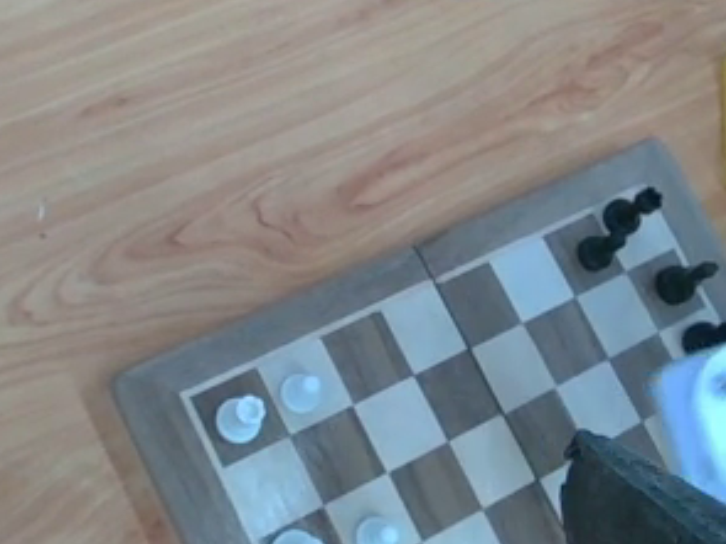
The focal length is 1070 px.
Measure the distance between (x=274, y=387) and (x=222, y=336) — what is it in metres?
0.029

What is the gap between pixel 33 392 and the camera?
0.419 metres

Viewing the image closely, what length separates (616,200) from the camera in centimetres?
50.4

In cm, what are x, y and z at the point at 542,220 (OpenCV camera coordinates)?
(7.9, -2.3, 48.8)

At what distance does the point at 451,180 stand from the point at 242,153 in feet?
0.329

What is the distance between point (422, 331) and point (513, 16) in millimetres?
188

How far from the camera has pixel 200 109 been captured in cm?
48.0

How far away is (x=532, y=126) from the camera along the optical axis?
533mm

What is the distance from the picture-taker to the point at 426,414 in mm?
442

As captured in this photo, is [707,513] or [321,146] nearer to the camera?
[707,513]

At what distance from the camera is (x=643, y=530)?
4.70 inches

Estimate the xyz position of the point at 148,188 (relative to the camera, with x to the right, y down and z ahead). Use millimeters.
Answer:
(-94, -36, 461)

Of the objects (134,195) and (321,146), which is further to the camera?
(321,146)

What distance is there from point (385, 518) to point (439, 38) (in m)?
0.240

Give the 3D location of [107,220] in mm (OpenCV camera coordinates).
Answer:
(-110, -22, 450)

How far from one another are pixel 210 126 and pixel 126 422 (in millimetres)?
147

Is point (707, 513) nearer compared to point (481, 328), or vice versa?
point (707, 513)

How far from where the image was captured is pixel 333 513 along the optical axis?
41.7cm

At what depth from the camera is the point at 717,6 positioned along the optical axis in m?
0.593

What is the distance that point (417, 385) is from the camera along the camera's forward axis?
444mm

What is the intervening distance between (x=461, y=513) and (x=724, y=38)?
0.309 metres

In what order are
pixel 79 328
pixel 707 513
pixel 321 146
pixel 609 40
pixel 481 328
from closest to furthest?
pixel 707 513
pixel 79 328
pixel 481 328
pixel 321 146
pixel 609 40

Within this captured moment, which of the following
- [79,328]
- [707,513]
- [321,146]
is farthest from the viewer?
[321,146]
